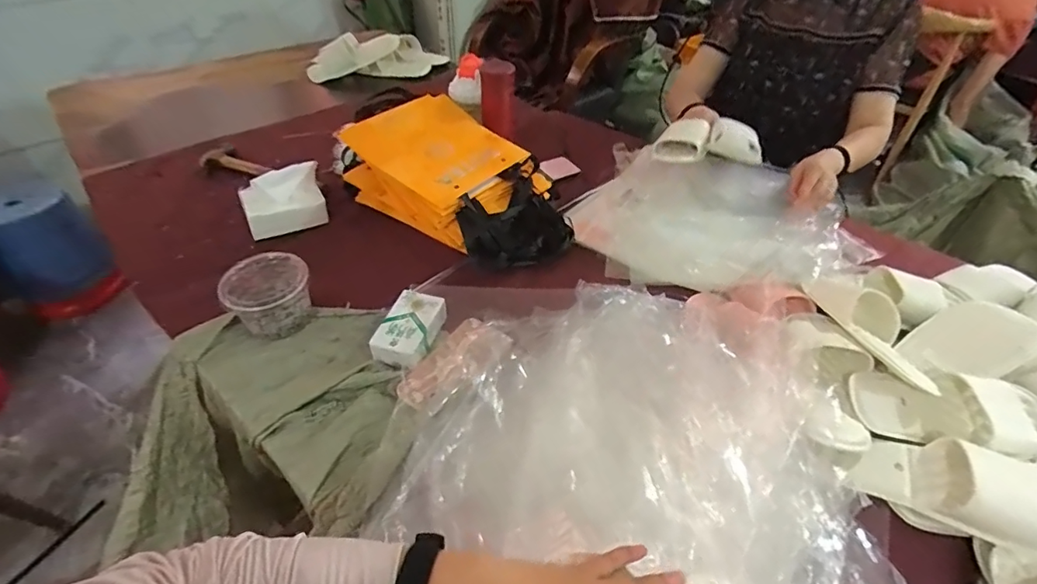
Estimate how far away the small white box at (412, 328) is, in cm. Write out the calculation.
Edges: (432, 295), (386, 364)
True span ≈ 11.7 cm
Apparent span = √((432 - 386)² + (364 - 295)²) = 83 px
Focal length ≈ 490 px
Depth = focal length · true span / apparent span = 490 · 11.7 / 83 = 69.1 cm
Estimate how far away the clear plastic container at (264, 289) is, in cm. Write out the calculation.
Edges: (216, 293), (310, 293)
True span ≈ 13.6 cm
Apparent span = 310 - 216 = 94 px
Depth = focal length · true span / apparent span = 490 · 13.6 / 94 = 70.9 cm
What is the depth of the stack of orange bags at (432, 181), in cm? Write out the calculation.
Edges: (344, 125), (508, 205)
True span ≈ 34.2 cm
Apparent span = √((508 - 344)² + (205 - 125)²) = 182 px
Depth = focal length · true span / apparent span = 490 · 34.2 / 182 = 92.1 cm
